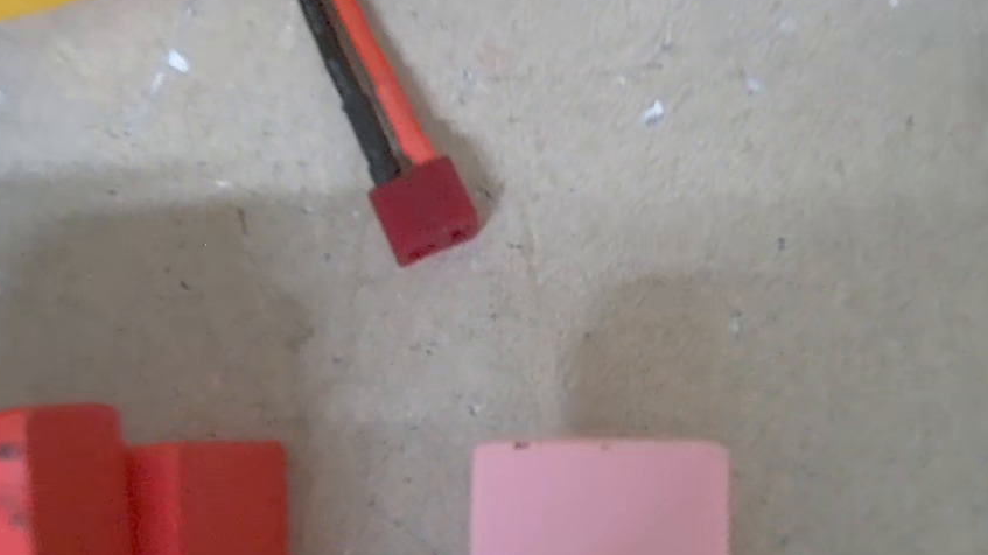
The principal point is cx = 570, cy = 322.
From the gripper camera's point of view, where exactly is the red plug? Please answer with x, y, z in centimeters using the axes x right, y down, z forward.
[-2.2, -1.6, 11.6]
